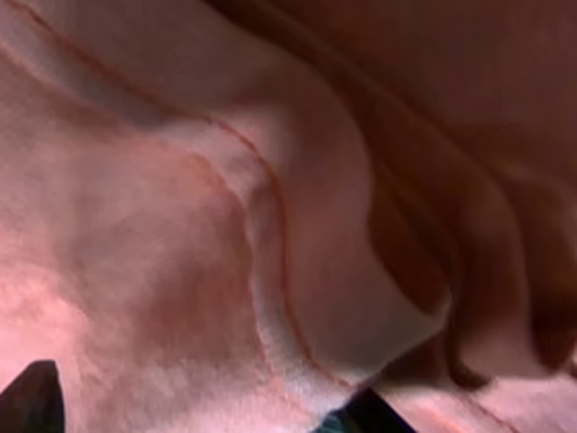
Measured from the camera, the point at (309,179) is 0.084 metres away.
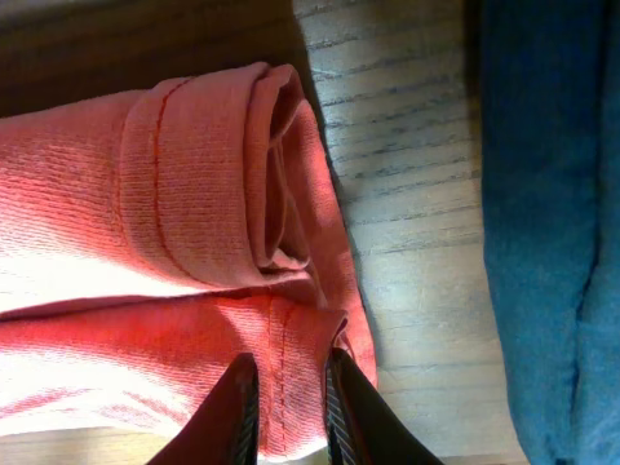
Measured from the camera, the point at (180,370) is 0.102 metres away.
